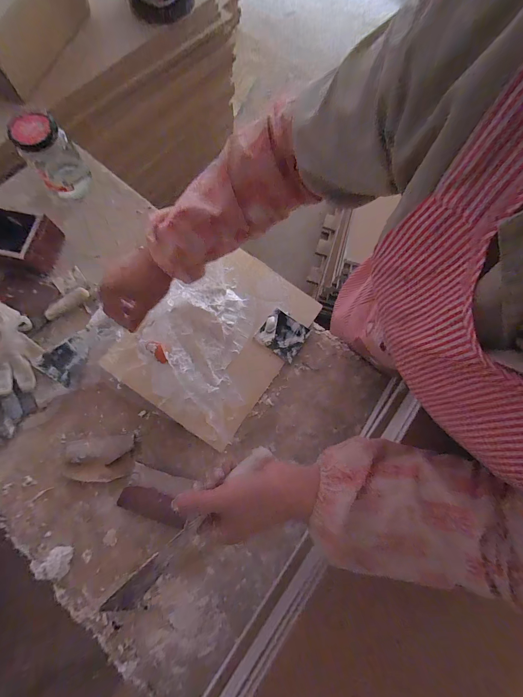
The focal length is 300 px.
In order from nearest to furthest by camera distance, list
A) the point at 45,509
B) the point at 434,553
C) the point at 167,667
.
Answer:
the point at 434,553, the point at 167,667, the point at 45,509

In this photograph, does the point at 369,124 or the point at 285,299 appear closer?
the point at 369,124

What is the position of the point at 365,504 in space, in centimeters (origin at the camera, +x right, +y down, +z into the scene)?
(10.0, 15.0, 28.5)

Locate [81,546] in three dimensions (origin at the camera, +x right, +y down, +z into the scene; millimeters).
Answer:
(-293, 323, 484)

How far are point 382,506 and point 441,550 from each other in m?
0.060

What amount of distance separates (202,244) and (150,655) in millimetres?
598

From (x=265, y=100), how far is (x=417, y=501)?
194.7 centimetres

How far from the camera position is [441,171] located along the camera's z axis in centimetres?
20.6

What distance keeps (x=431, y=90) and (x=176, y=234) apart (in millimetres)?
279

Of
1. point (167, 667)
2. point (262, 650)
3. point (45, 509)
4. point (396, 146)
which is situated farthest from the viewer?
point (45, 509)

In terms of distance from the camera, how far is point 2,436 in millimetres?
522

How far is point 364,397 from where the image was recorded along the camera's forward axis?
1.791ft

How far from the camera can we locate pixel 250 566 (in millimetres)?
479

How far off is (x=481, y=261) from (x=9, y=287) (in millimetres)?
780

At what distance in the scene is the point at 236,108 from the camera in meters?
1.480

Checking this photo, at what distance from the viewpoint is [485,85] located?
168 mm

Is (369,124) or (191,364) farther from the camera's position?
(191,364)

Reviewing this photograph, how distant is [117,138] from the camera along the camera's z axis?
2.821 ft

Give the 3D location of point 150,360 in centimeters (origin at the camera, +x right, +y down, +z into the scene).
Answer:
(-19.1, 2.0, 51.2)

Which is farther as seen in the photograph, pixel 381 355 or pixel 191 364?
pixel 191 364

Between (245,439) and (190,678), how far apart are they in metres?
0.341

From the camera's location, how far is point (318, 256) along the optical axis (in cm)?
134.5

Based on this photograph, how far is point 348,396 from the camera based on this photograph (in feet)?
1.787
